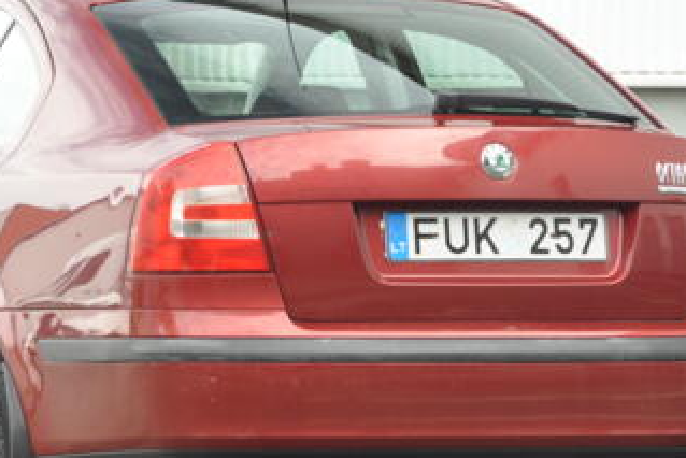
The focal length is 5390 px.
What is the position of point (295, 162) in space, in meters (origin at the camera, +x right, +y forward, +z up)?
(-0.10, 11.89, 0.15)

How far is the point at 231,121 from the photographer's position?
12.2m

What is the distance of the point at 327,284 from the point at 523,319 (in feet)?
1.61

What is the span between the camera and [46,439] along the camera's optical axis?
12.1 meters

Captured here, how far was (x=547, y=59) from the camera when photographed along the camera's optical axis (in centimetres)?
1345

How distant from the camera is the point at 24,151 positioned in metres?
12.8

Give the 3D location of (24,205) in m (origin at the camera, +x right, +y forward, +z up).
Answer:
(-0.74, 12.48, 0.05)

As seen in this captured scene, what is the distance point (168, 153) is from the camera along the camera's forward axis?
1196cm

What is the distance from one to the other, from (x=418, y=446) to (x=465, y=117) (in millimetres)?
955

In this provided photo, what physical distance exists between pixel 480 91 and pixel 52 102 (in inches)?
40.1

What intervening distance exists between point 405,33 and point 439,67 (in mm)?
278

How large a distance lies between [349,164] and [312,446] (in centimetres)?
64

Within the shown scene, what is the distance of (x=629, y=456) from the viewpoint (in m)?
12.2

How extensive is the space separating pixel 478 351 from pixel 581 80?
153cm

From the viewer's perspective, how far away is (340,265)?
1188 cm

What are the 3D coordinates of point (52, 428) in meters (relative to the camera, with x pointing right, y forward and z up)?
(-0.65, 12.11, -0.45)

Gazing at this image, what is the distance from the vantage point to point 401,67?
13.0 m

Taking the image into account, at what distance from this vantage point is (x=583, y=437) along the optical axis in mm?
12050
